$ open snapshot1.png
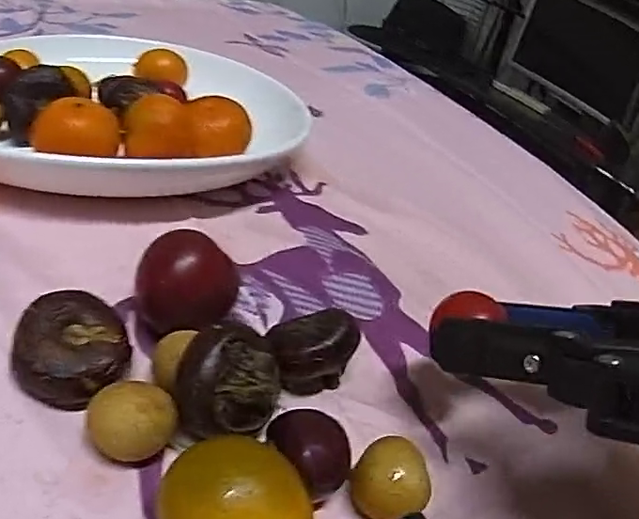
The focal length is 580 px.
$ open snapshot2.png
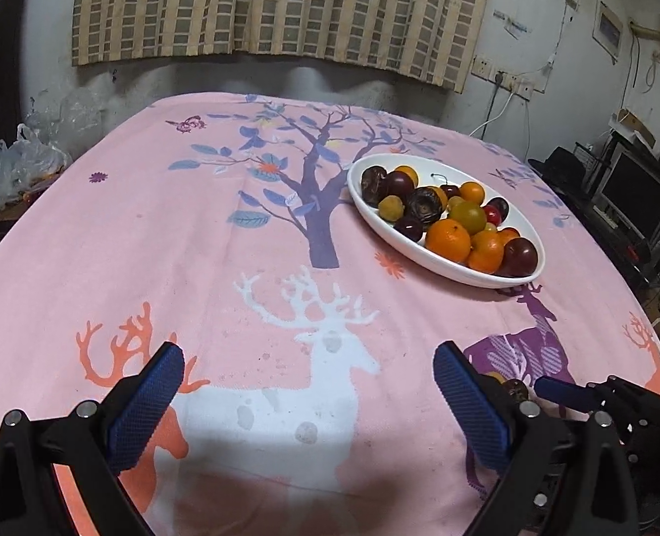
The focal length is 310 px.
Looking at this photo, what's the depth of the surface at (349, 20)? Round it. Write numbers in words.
seventy-one centimetres

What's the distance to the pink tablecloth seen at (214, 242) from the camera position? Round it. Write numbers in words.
twenty-five centimetres

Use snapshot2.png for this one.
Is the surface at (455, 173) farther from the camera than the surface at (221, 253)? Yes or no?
yes

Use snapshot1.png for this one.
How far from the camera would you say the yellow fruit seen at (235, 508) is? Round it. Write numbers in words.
thirteen centimetres

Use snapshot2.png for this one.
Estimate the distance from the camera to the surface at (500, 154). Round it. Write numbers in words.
sixty-six centimetres

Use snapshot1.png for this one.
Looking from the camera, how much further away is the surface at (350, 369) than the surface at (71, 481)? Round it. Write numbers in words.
eight centimetres

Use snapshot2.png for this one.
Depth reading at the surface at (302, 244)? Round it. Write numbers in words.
twenty-seven centimetres

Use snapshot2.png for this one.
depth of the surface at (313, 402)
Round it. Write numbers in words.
seventeen centimetres

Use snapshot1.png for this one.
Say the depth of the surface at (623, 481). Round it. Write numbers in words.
twenty-two centimetres

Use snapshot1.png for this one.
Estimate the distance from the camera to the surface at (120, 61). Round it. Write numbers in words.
forty-two centimetres

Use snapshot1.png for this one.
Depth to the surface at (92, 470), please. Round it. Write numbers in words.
fifteen centimetres

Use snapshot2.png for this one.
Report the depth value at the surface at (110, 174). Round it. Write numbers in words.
twenty-nine centimetres

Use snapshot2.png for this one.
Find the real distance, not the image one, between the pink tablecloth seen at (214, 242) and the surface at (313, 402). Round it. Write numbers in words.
sixteen centimetres

